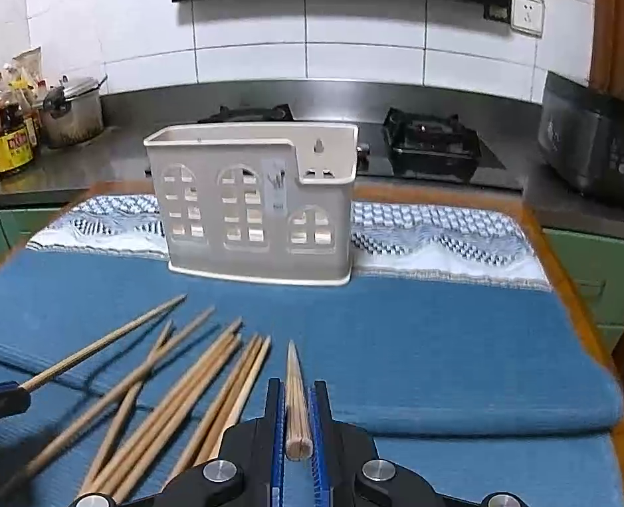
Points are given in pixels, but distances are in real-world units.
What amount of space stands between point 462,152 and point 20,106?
113.4 cm

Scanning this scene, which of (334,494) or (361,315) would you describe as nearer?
(334,494)

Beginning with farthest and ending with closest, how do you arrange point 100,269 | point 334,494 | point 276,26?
point 276,26, point 100,269, point 334,494

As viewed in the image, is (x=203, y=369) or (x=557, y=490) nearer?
(x=557, y=490)

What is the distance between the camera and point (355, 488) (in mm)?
75

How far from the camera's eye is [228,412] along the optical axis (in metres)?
0.261

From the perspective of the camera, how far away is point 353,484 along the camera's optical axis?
0.076 meters

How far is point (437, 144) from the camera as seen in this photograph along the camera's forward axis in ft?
2.786

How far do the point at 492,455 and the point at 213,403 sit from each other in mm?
198

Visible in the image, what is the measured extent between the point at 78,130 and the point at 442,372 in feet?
3.842

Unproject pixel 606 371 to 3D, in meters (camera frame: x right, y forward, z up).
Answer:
(0.239, 0.257, -0.087)

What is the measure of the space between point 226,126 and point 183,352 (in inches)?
8.65

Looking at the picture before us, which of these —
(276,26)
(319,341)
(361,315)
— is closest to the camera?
(319,341)

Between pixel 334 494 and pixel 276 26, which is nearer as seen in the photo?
pixel 334 494

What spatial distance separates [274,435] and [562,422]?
25.0 cm

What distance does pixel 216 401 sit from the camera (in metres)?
0.266

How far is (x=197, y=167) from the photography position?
1.138 feet

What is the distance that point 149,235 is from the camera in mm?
486

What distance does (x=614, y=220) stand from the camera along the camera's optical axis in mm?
632

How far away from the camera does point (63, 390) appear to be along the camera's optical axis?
0.280 meters

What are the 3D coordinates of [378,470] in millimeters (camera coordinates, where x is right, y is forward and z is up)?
(15, 77, -45)

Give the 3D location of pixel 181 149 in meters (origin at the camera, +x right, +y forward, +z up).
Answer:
(-0.113, 0.340, 0.093)

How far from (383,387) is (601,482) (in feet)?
0.609
